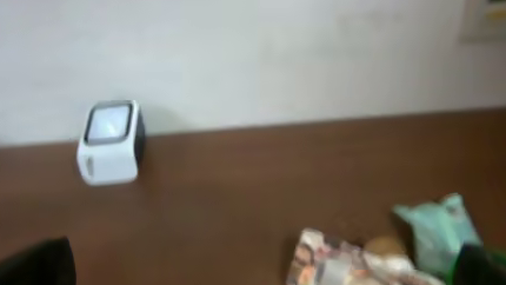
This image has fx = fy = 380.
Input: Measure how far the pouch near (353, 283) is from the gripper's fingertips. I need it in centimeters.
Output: 29.3cm
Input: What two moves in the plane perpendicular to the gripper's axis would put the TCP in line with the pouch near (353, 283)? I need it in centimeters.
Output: right: 9.0cm, then down: 20.8cm
